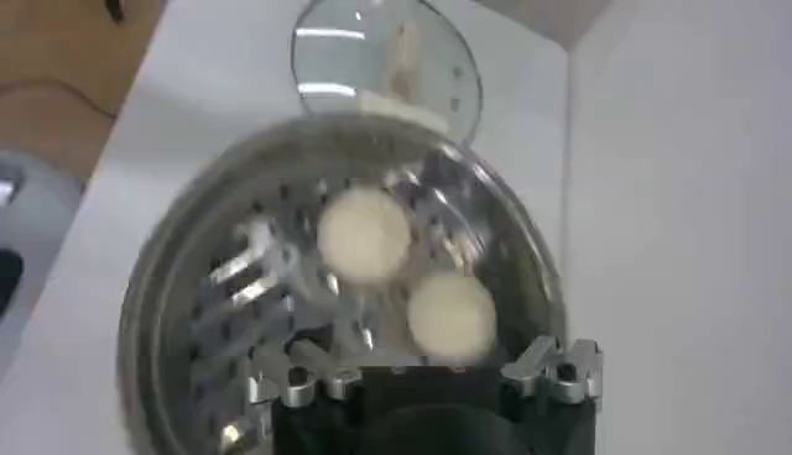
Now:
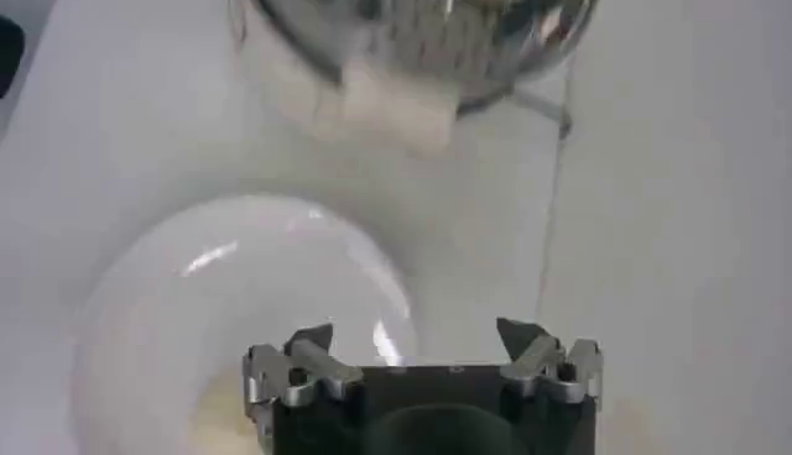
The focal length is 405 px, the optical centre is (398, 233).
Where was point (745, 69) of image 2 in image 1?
[747, 406]
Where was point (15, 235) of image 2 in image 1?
out of view
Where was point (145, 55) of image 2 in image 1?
[94, 412]
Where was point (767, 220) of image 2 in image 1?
out of view
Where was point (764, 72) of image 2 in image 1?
[770, 423]
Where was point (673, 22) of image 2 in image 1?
[660, 301]
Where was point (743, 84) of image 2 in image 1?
[748, 426]
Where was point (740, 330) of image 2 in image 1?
out of view
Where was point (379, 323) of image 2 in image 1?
out of view
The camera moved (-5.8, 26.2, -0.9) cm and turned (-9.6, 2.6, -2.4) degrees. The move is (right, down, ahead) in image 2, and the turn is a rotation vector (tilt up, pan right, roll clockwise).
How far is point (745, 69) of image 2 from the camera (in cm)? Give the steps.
In image 1: (747, 406)
Lens distortion: small
Without the rotation = (747, 406) rotated by (9.6, -2.6, 2.4) degrees = (693, 338)
Disparity in y = 338 - 69 = 269 px
Pixels from centre = 338 - 233 = 105 px
Depth = (focal length * move down - pixels from centre * move ahead) / disparity = (405 * 26.2 - 105 * (-0.9)) / 269 = (10611 - (-94.5)) / 269 = 10705.5 / 269 = 39.8 cm
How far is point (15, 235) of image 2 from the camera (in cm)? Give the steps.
In image 1: out of view, so can't triangulate
Depth: about 33.5 cm
